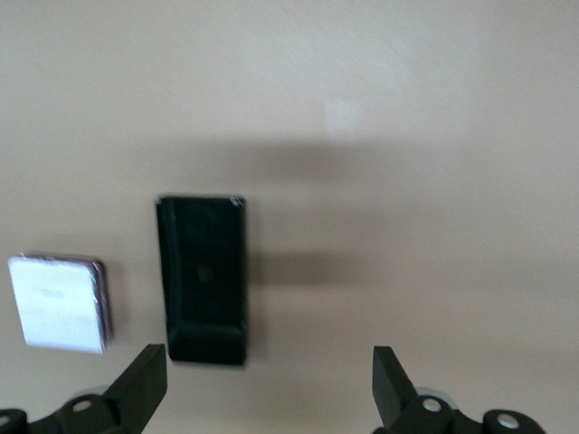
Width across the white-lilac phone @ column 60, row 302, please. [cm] 8.0 centimeters
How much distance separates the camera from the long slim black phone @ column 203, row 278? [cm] 28.9 centimeters
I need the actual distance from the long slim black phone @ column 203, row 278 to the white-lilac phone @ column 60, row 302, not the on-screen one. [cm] 13.4 centimeters
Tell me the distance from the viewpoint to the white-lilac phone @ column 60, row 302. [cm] 30.6 centimeters
